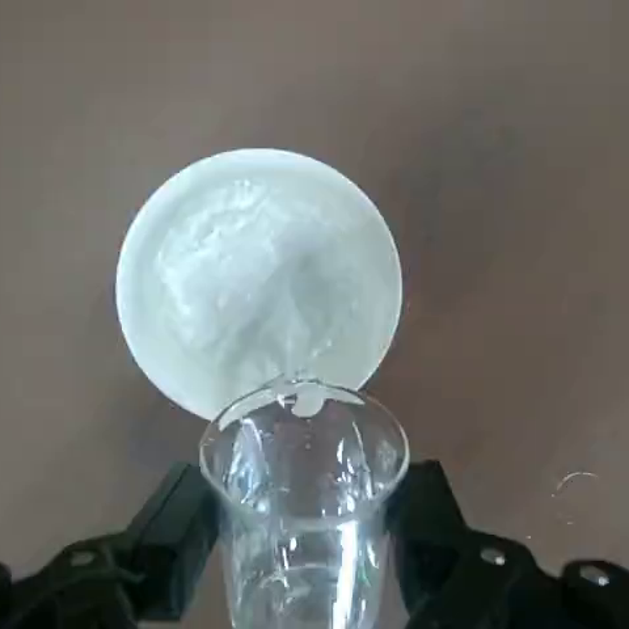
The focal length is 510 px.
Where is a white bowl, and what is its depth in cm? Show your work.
Location: (260, 269)
Opposite edges: (116, 307), (394, 248)
Size in pixels = √((394 - 116)² + (307 - 248)²) = 284 px
Actual size ≈ 11.8 cm
Depth = focal length · actual size / size in pixels = 510 · 11.8 / 284 = 21.2 cm
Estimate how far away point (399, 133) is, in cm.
25.6
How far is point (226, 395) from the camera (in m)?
0.223
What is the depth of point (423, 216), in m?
0.267
